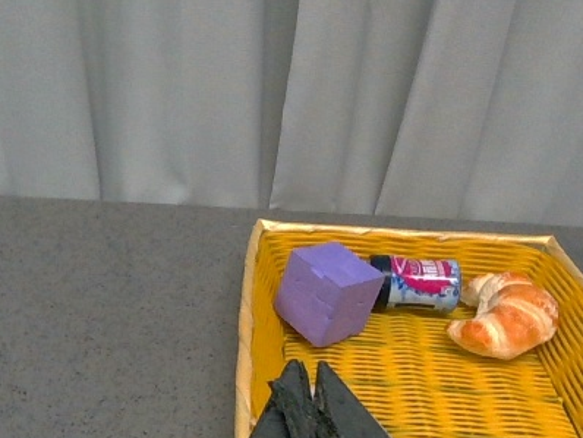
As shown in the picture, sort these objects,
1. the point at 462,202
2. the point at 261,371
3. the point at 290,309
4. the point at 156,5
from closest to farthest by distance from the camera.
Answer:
the point at 261,371 < the point at 290,309 < the point at 156,5 < the point at 462,202

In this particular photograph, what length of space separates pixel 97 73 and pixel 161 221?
0.560 ft

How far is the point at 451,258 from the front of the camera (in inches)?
22.30

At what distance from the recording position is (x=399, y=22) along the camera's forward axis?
0.61 meters

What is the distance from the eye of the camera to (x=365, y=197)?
70.5 centimetres

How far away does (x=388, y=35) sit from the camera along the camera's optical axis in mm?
615

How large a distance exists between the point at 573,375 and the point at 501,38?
0.33 metres

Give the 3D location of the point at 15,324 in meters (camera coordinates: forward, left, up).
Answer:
(0.481, 0.238, -0.090)

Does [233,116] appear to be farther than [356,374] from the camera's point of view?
Yes

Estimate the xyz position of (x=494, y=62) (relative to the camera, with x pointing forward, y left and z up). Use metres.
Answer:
(0.622, -0.203, 0.156)

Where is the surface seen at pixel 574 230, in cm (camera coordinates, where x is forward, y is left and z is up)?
(73.3, -34.1, -1.6)

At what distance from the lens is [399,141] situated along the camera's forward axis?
25.69 inches

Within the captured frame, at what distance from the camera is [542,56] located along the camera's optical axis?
25.16 inches

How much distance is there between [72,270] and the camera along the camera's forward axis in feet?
1.82

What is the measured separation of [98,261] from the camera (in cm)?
57.3

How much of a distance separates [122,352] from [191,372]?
62mm

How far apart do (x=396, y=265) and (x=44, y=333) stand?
30.9 centimetres

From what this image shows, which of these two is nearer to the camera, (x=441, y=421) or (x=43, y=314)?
(x=441, y=421)

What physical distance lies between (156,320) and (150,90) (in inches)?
10.25

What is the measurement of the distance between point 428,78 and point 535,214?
239mm

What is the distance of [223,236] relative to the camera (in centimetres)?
63.7

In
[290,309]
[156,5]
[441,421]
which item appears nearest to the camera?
[441,421]

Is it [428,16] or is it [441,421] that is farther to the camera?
[428,16]
